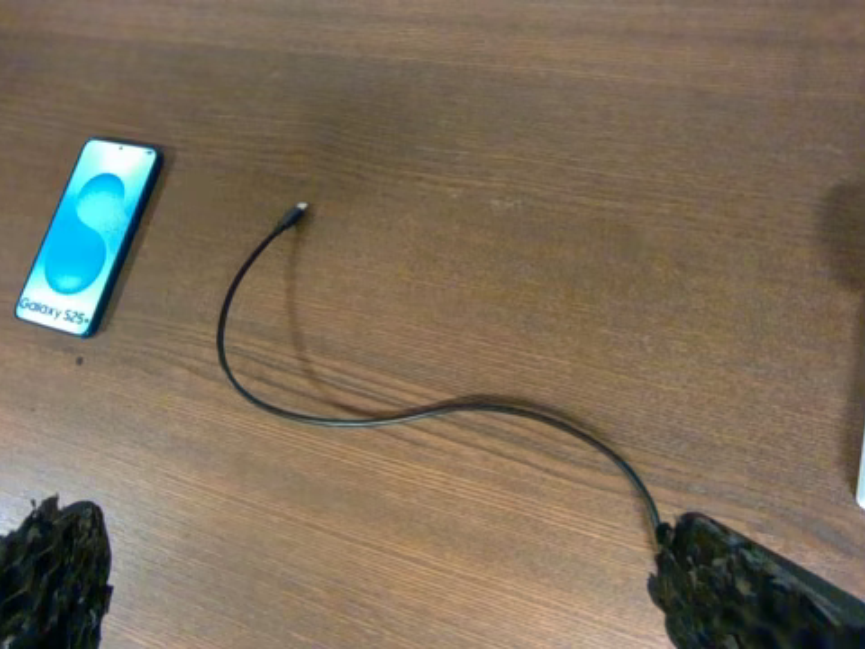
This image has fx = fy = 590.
Looking through the camera, the phone is about 17.8 inches away.
In real life, the phone is about 6.2 inches long.
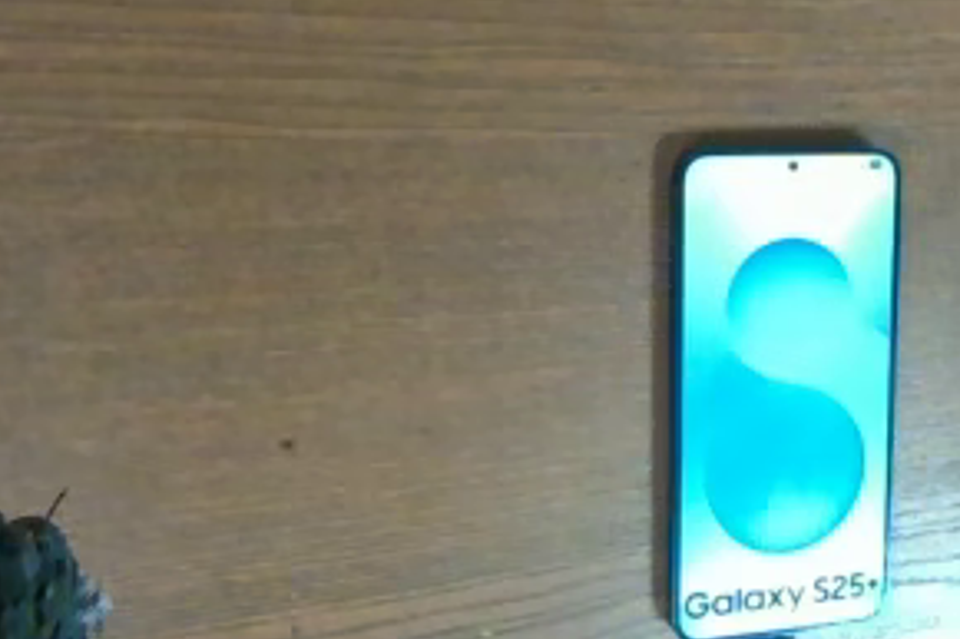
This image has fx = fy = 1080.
Looking through the camera, the phone is about 13.3 inches away.
